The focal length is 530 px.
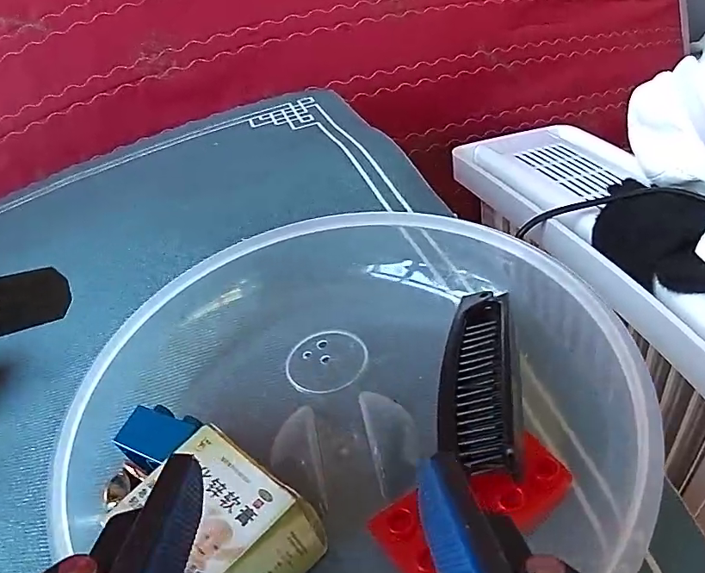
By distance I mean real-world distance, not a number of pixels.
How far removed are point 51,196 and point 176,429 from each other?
432mm

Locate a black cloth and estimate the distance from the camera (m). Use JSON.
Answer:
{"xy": [656, 242], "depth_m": 0.418}

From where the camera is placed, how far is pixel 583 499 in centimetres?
16.9

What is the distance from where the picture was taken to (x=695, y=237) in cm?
39.5

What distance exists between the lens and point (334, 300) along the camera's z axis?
26.2 cm

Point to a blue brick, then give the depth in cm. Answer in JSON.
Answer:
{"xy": [152, 436], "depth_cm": 18.2}

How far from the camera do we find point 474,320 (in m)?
0.211

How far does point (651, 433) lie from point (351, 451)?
11.2 cm

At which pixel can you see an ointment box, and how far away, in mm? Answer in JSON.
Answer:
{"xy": [256, 522], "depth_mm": 136}

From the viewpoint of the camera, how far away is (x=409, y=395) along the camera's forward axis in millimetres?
216

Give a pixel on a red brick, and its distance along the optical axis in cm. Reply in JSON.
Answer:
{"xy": [540, 479], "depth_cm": 15.6}

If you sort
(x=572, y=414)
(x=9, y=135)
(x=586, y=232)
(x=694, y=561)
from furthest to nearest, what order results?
(x=9, y=135)
(x=586, y=232)
(x=572, y=414)
(x=694, y=561)

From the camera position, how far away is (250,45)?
61.6 centimetres

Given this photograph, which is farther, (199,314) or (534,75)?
(534,75)

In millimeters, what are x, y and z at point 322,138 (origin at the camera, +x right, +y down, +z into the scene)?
(-26, -133, 464)

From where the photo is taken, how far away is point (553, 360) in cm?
21.2

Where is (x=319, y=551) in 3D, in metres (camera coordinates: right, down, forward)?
(-0.010, 0.089, 0.162)

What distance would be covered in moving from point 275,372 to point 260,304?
0.130 ft

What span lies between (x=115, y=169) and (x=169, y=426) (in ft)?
1.356

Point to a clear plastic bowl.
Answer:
(238, 255)

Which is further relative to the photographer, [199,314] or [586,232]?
[586,232]

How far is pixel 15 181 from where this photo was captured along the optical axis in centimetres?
58.5
